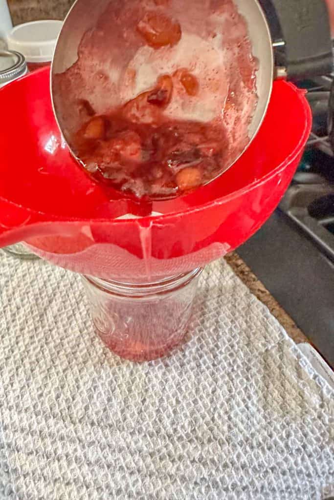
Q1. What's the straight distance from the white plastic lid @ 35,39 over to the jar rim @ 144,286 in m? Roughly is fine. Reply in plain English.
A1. It comes to 0.36 meters.

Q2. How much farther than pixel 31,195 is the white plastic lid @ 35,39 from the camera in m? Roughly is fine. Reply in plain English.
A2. 0.16 meters.

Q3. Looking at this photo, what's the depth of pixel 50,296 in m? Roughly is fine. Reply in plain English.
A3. 0.65 meters, roughly.

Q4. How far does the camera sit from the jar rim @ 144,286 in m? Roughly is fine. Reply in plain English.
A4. Roughly 0.56 meters from the viewpoint.

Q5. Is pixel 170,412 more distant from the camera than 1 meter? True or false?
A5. false

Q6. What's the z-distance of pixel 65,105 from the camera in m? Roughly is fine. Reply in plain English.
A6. Roughly 0.57 meters.

